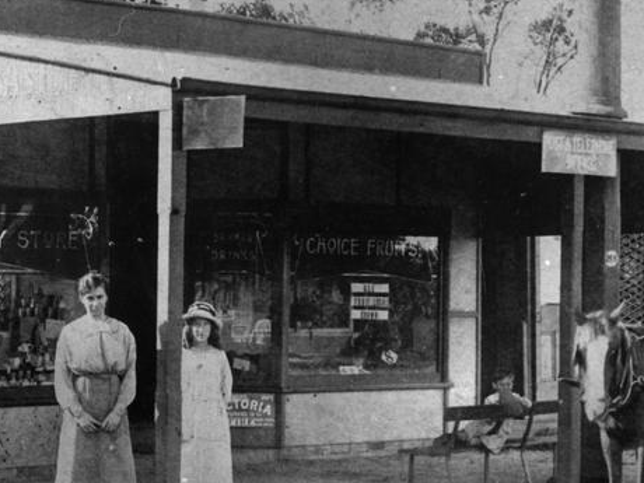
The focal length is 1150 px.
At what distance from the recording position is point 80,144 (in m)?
11.4

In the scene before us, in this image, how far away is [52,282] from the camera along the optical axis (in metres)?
11.1

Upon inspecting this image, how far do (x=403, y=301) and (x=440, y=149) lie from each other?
179 centimetres

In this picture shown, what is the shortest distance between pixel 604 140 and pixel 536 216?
3.92 metres

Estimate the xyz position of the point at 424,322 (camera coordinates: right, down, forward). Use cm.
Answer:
(119, 94, 1341)

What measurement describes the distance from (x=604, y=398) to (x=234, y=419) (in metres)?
5.35

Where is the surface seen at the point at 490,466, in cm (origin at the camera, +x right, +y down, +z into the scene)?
(181, 242, 1245)

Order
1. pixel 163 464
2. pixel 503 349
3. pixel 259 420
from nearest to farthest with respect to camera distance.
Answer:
pixel 163 464
pixel 259 420
pixel 503 349

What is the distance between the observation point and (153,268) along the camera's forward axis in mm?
12202

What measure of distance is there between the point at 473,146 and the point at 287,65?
3.41m

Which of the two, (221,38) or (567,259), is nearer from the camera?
(567,259)

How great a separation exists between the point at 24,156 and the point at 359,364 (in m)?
4.32

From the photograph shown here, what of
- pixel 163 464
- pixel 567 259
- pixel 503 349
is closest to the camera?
pixel 163 464

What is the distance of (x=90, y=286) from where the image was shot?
7.83 meters

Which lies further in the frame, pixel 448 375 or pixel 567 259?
pixel 448 375

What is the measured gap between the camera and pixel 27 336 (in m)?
11.0

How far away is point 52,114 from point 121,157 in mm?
3368

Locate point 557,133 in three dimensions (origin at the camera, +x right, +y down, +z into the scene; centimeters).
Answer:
(191, -88, 944)

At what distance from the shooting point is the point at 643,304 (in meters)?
19.9

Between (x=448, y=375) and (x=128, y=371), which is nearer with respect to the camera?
(x=128, y=371)

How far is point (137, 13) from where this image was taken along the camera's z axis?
15230 millimetres

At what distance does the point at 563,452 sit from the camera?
31.0ft

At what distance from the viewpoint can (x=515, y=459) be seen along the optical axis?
1303 centimetres
